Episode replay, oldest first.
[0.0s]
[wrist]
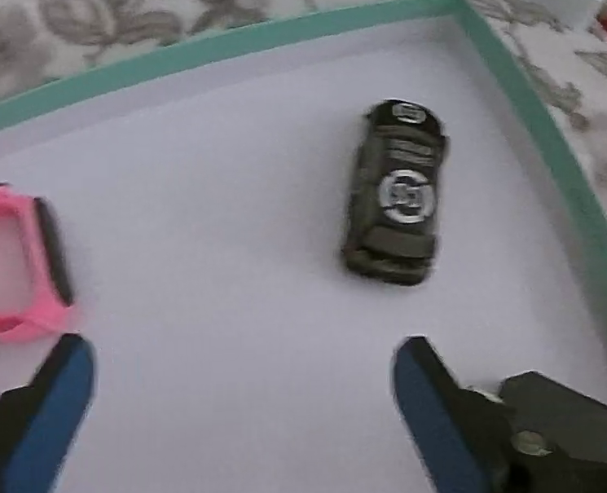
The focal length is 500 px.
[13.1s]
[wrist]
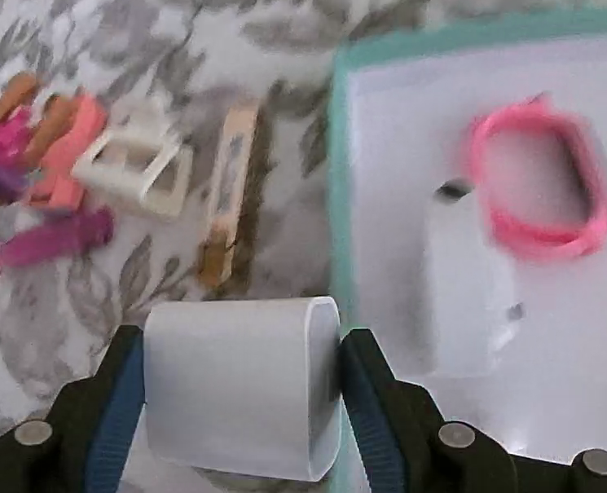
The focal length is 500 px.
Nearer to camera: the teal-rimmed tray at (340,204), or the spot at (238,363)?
the spot at (238,363)

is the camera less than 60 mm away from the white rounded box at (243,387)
no

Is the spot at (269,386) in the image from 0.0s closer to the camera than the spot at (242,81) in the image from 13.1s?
yes

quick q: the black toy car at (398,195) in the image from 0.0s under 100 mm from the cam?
no

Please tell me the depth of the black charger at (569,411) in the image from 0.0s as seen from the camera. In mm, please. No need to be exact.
~144 mm

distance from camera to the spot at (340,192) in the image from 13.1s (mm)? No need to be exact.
~180 mm

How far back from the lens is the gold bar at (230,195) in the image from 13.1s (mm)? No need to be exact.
~204 mm

